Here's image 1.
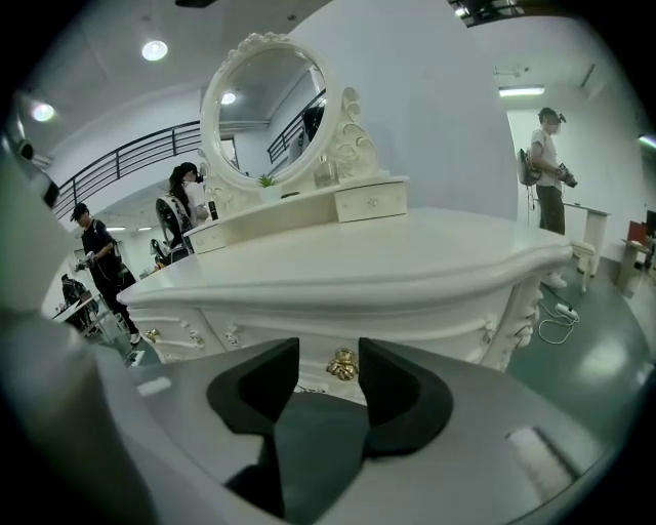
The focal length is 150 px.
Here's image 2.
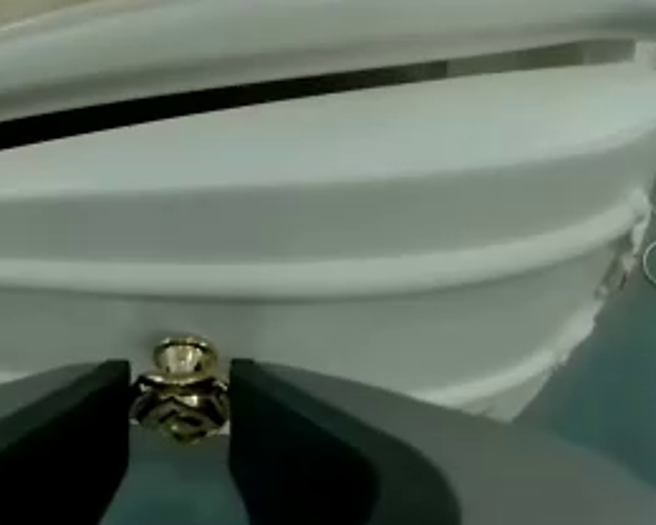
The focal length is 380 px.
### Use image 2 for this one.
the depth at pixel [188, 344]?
approximately 105 millimeters

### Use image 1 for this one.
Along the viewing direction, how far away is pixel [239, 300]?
approximately 121 millimeters

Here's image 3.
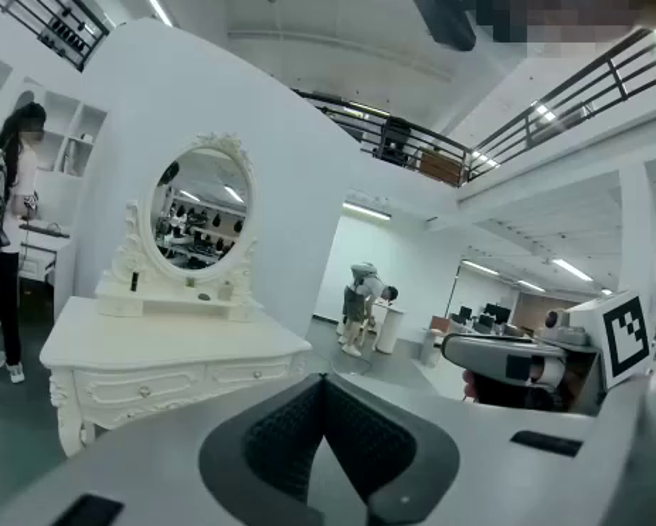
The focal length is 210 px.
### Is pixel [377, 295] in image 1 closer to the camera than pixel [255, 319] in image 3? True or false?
true

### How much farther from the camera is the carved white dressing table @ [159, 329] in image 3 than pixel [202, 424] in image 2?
533 millimeters

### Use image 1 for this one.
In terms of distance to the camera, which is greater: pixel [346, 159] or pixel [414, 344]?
pixel [346, 159]

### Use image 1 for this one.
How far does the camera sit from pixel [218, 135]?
approximately 434 millimeters

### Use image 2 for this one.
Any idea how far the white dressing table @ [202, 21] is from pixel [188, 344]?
approximately 91 millimeters

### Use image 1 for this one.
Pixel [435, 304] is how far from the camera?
approximately 82 millimeters

